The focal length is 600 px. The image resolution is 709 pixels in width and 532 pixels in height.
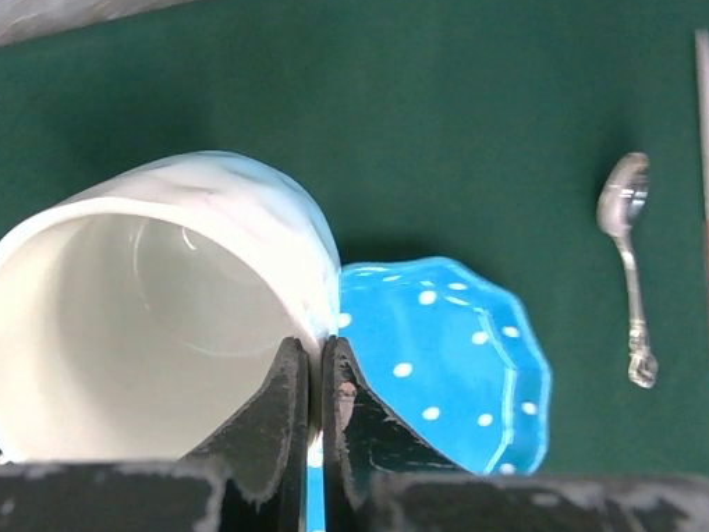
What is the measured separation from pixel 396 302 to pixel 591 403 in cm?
17.2

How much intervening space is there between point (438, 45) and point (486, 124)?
1.93 inches

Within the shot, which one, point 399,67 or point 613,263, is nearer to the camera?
point 399,67

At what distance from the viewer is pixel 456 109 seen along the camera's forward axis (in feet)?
1.010

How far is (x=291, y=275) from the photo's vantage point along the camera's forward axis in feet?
0.447

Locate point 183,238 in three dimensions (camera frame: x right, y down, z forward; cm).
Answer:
(-5.5, -0.9, 19.2)

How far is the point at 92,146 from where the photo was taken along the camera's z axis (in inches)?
9.46

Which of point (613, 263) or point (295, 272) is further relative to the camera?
point (613, 263)

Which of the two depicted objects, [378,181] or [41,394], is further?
[378,181]

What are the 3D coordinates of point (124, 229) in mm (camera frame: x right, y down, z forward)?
(-71, -11, 184)

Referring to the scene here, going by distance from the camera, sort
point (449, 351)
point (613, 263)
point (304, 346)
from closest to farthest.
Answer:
1. point (304, 346)
2. point (449, 351)
3. point (613, 263)

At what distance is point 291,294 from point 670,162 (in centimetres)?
33.2

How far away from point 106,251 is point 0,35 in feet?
0.371

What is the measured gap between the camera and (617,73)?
34.7cm

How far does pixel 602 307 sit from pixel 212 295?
0.893 feet

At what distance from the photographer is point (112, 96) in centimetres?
24.0

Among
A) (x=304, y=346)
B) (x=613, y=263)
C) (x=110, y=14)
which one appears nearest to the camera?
(x=304, y=346)

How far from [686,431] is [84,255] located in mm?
435

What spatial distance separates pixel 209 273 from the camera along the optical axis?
0.195m

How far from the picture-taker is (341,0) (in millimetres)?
271

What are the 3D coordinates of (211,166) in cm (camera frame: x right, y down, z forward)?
(-4.0, -2.7, 16.4)

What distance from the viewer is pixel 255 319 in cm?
19.6

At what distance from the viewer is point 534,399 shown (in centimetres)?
34.5
